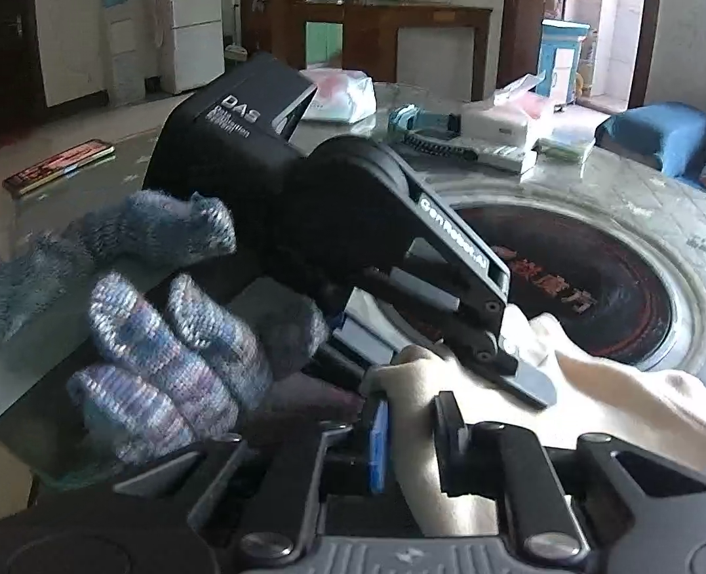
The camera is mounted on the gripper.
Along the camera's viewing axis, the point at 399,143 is 59.3 centimeters out.
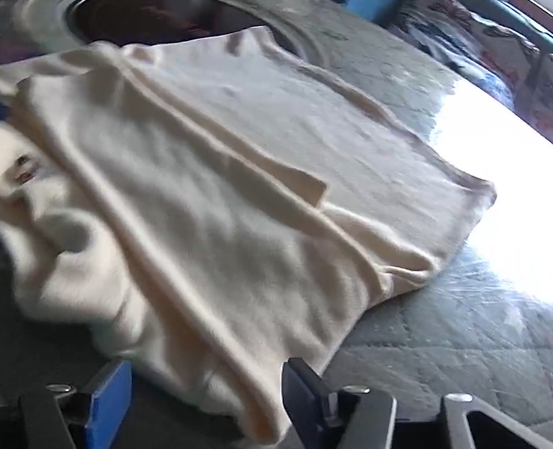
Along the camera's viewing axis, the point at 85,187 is 21.9 centimeters out.
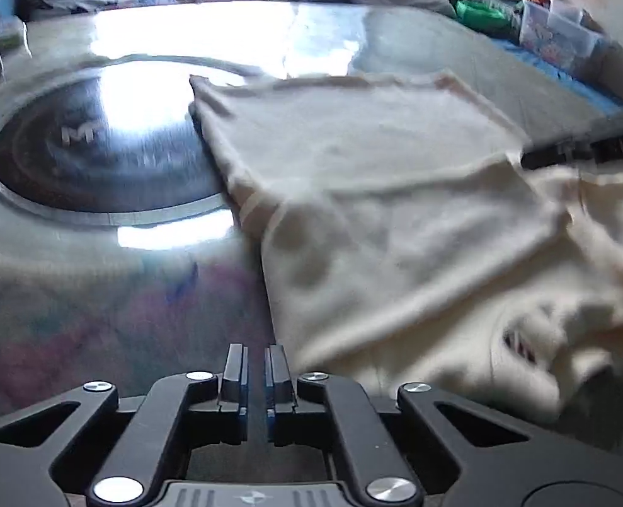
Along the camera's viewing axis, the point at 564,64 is 185.6 centimeters out.
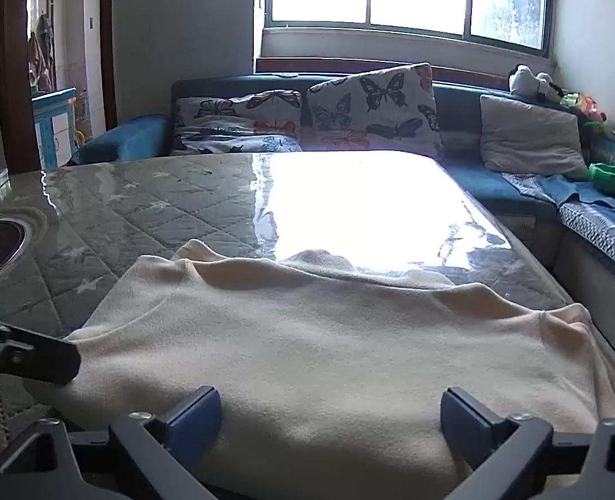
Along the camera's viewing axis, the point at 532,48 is 265.2 centimeters out.
